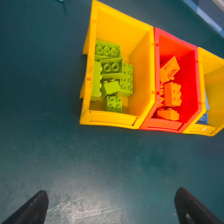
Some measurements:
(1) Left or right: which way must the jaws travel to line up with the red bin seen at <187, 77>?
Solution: Right
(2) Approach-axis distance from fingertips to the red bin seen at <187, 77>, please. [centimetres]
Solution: Roughly 22.8 cm
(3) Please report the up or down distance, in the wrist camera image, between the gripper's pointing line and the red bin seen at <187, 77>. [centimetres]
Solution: Up by 4.1 cm
